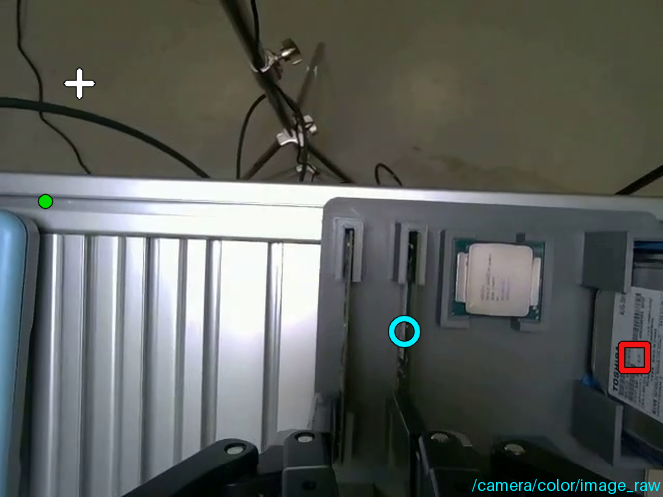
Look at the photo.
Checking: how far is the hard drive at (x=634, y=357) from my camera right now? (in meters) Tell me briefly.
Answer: The camera is 0.209 m from the hard drive at (x=634, y=357).
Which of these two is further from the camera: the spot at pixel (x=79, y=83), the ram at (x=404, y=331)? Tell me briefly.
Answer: The spot at pixel (x=79, y=83) is deeper.
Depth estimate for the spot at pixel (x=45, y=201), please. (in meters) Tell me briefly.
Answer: Roughly 0.260 m from the viewpoint.
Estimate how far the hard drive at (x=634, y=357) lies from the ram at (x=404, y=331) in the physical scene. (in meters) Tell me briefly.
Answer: Roughly 0.119 m in a straight line.
